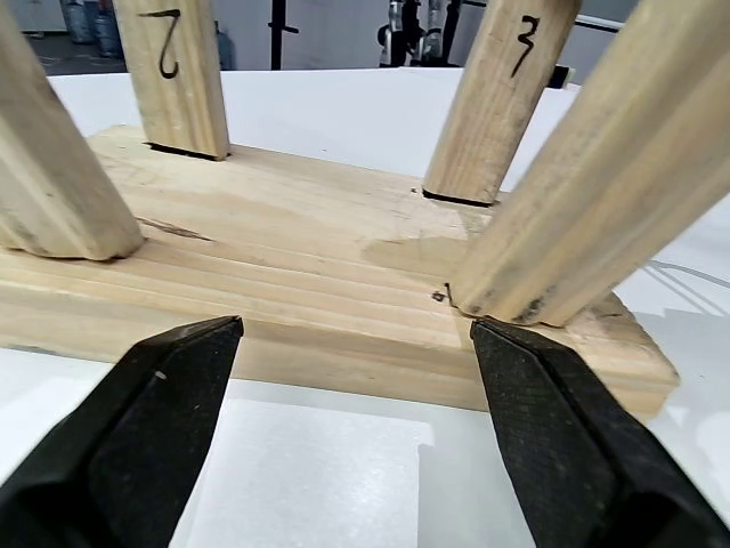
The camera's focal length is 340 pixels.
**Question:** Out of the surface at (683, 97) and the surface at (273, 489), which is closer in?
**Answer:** The surface at (683, 97)

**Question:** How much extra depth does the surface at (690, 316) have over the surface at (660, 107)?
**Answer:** 0.121 meters

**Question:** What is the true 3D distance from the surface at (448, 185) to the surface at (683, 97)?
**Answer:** 0.128 meters

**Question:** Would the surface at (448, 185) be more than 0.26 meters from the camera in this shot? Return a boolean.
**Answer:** False

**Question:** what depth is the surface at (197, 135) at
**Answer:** 0.189 meters

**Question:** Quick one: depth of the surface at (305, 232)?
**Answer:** 0.151 meters

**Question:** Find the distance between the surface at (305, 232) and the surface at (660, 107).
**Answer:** 0.119 meters

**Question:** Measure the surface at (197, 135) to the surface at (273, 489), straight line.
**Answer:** 0.181 meters

